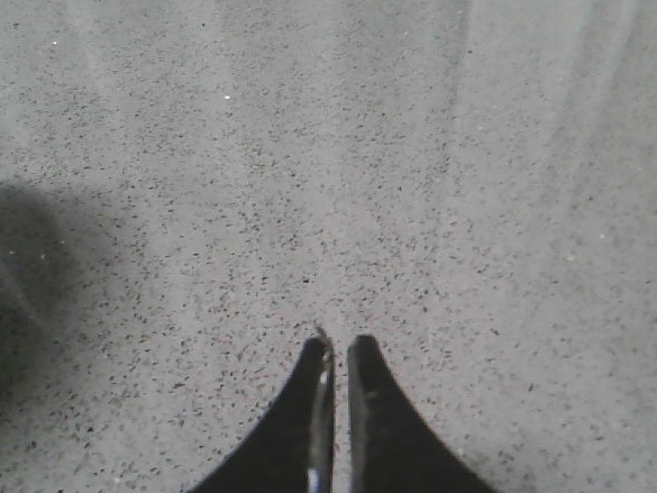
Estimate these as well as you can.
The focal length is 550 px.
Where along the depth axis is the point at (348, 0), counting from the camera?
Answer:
0.499 m.
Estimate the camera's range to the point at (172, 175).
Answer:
0.326 m.
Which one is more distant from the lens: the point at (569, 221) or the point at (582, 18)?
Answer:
The point at (582, 18).
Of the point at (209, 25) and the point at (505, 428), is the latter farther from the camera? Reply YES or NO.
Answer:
NO.
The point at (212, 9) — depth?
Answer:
0.493 m.
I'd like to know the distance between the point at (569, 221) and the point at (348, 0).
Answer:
0.319 m.
